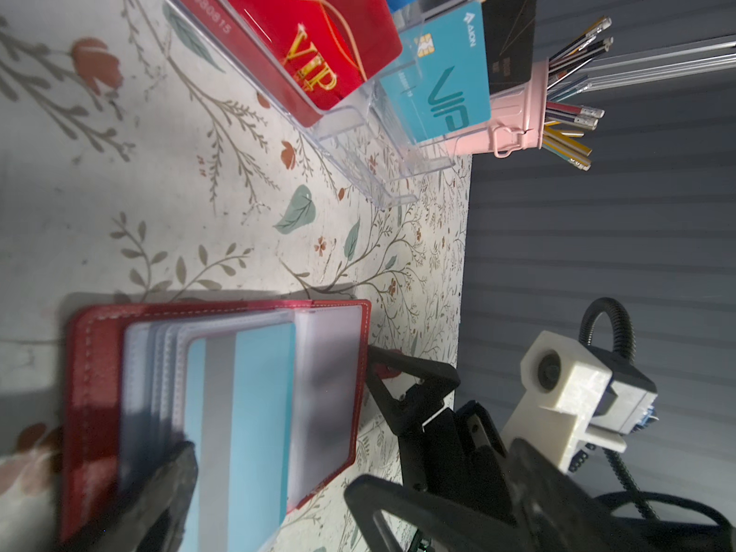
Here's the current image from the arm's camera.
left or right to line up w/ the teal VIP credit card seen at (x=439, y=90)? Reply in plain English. Measured against the claw, the teal VIP credit card seen at (x=439, y=90) lies right.
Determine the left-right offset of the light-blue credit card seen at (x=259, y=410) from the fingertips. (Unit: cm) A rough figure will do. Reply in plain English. To line the gripper up with the light-blue credit card seen at (x=259, y=410), it needs to move 3 cm left.
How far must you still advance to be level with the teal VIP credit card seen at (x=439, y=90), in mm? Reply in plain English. Measured along the approach axis, the fingertips are short of the teal VIP credit card seen at (x=439, y=90) by 149 mm.
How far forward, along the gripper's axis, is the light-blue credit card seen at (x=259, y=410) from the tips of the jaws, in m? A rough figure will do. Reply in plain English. The approach-axis offset between the TCP and the light-blue credit card seen at (x=259, y=410) is 0.03 m.
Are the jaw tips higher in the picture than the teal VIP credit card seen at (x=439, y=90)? No.
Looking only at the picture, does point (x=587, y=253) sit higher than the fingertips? Yes.
